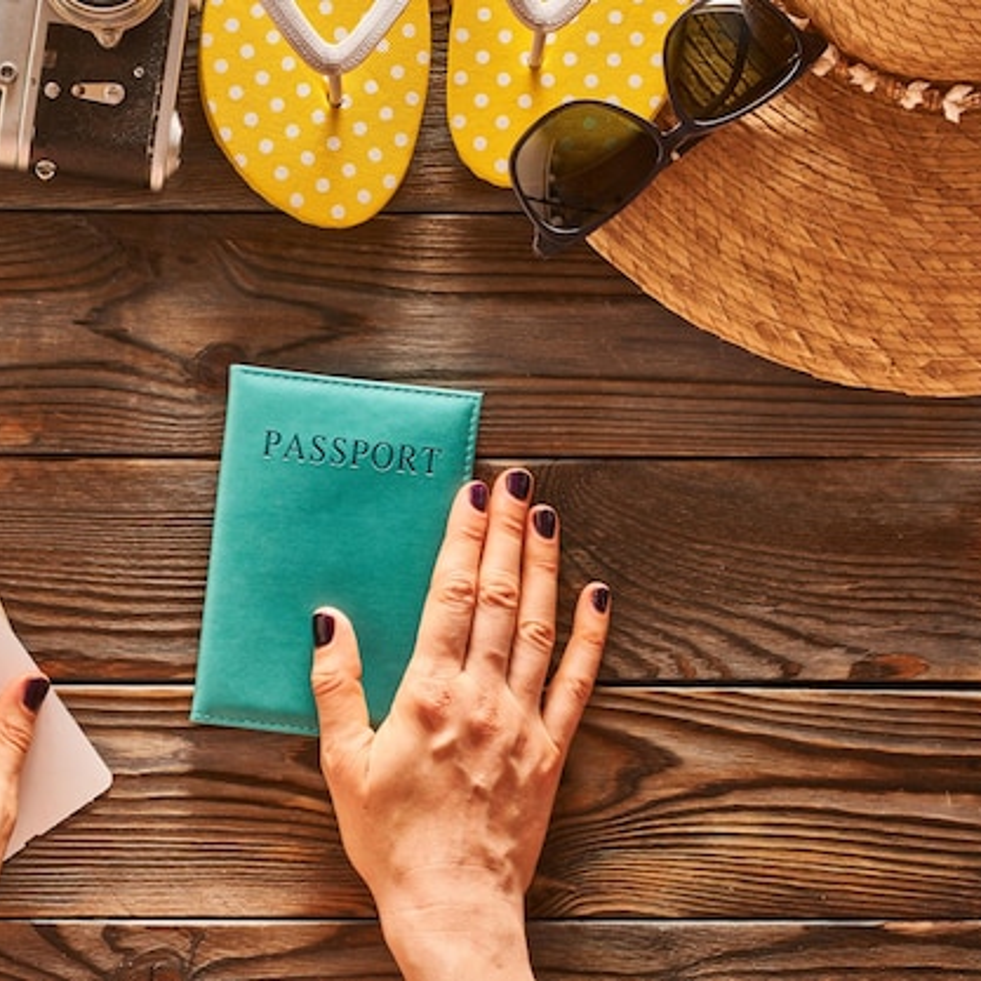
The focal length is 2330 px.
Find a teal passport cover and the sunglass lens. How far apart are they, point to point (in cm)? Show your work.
Teal passport cover: pixel (323, 535), depth ≈ 88.6 cm
Sunglass lens: pixel (582, 165), depth ≈ 83.6 cm
Difference across the image ≈ 16.2 cm
Depth difference = 88.6 - 83.6 = 5.0 cm
Distance = √(difference across the image² + depth difference²) = √(16.2² + 5.0²) = 17.0 cm
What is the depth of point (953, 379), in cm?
82.0
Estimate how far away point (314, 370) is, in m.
0.892
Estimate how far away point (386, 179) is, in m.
0.888
